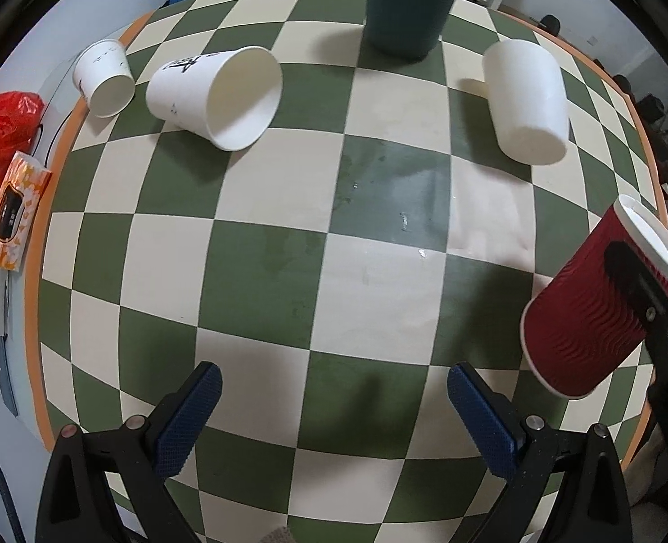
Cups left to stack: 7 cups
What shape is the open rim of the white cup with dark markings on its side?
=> Round
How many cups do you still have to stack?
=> 7 cups
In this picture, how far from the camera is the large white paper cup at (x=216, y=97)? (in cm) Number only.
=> 13.4
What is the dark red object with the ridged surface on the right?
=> It is a red cup with a textured, ridged outside.
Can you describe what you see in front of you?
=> I see a table with a green and off-white checkered covering and several cups on it, some lying on their sides. There are white cups toward the back, a dark cup at the top edge, and a red one on the right next to a black gripper part. My two gripper fingers with blue pads are in the foreground, and some red and orange items sit off to the left.
